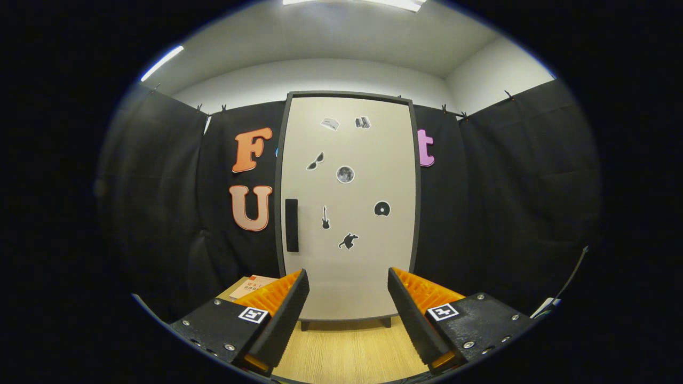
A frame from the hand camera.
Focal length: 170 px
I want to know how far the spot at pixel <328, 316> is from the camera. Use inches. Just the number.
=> 16.7
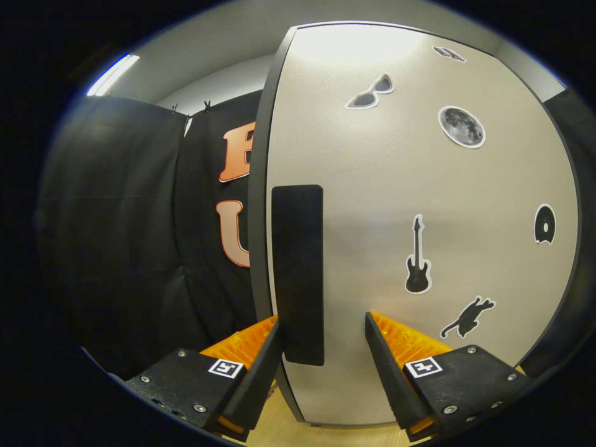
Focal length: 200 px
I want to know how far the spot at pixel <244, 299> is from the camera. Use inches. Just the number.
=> 30.2
